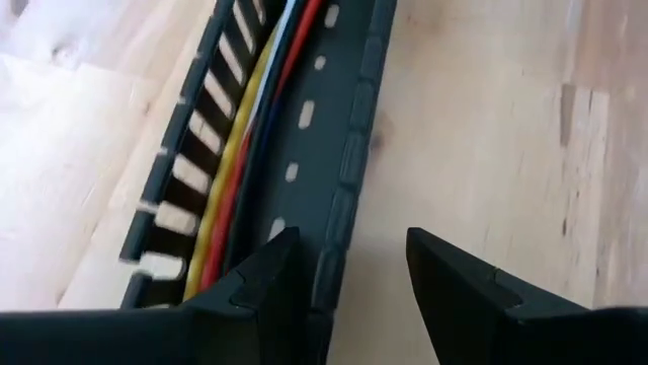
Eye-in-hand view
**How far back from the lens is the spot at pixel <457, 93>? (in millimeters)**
140 mm

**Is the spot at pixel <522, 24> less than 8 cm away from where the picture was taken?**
no

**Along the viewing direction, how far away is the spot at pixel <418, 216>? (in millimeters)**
126 mm

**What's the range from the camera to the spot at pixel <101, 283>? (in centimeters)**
12.5 cm

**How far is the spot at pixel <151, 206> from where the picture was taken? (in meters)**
0.094 m

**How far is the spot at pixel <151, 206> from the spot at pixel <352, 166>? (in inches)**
2.3 in

